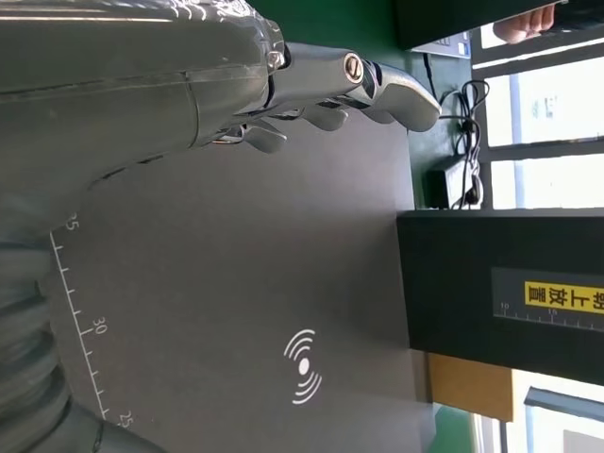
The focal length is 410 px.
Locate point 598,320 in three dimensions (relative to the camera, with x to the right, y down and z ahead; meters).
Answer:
(0.218, 0.069, 0.283)

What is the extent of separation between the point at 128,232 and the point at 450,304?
28.2 cm

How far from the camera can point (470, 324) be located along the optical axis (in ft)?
1.133

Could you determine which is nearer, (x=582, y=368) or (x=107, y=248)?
(x=107, y=248)

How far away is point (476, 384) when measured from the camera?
43.0 centimetres

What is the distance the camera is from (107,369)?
155mm

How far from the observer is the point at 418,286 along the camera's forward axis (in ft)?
1.217

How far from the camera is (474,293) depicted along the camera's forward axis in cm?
33.8

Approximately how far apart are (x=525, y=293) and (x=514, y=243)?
0.133 ft

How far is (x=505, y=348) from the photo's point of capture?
33.0cm

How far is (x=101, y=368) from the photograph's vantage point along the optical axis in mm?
154

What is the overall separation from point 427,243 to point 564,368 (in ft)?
0.475

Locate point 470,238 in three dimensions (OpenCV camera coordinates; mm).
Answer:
(140, 10, 330)

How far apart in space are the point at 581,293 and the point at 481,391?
19.2 centimetres

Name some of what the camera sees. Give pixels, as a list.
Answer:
- dark scan plate (241, 283)

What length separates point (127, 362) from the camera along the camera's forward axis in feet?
0.532

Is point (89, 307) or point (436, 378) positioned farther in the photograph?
point (436, 378)
